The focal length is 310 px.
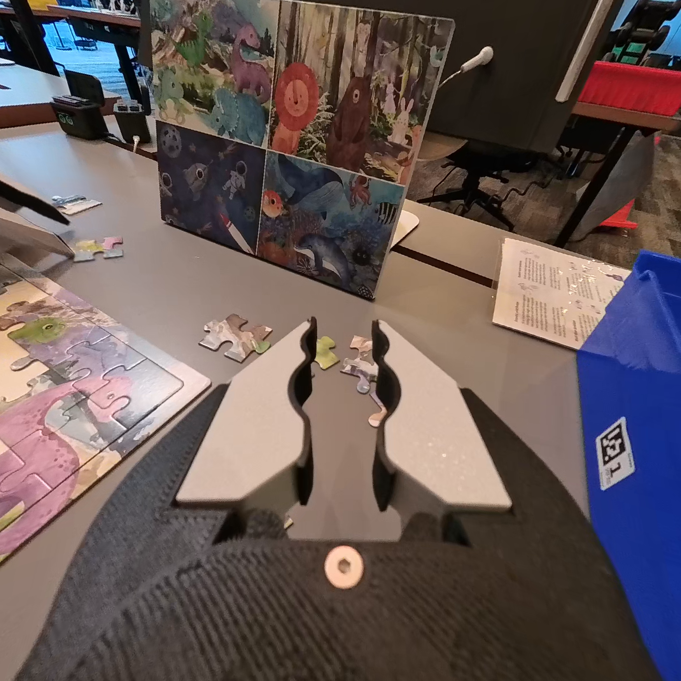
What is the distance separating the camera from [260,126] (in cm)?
32.2

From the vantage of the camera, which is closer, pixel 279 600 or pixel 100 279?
pixel 279 600

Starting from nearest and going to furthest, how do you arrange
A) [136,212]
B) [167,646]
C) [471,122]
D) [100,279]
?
1. [167,646]
2. [471,122]
3. [100,279]
4. [136,212]

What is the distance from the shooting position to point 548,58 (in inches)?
9.62

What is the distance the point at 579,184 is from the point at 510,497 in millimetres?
4033

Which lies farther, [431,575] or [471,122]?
[471,122]

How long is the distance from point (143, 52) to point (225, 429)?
504mm

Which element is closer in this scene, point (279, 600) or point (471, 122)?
point (279, 600)

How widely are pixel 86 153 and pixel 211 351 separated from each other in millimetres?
556

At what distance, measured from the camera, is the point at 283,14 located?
10.99 inches

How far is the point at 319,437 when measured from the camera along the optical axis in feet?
0.721

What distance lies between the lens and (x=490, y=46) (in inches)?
9.97

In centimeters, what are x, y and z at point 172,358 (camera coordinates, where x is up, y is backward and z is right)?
(-1.6, -26.0, -13.9)

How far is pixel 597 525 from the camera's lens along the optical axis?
0.601 feet

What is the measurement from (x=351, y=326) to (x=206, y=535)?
10.07 inches

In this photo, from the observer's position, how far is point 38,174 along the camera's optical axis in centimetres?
48.9

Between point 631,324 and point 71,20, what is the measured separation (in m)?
3.592

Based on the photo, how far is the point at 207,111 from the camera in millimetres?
339

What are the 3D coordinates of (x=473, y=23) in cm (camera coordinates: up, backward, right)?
(24.8, -25.5, 10.5)

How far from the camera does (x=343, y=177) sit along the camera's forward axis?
30.4 centimetres

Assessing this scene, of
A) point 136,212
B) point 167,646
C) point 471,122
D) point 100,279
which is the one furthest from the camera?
point 136,212

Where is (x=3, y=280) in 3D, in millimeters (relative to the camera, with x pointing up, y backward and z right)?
(55, -312, -327)

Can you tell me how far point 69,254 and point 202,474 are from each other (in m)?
0.398
